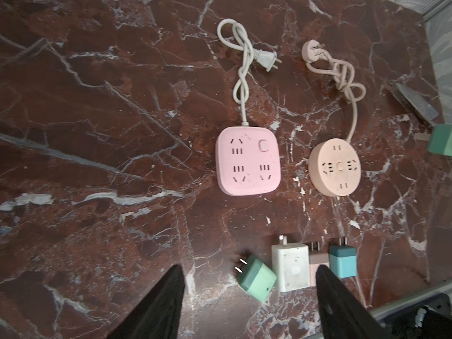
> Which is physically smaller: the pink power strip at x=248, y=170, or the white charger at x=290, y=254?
white charger
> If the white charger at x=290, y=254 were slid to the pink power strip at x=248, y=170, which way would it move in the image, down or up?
up
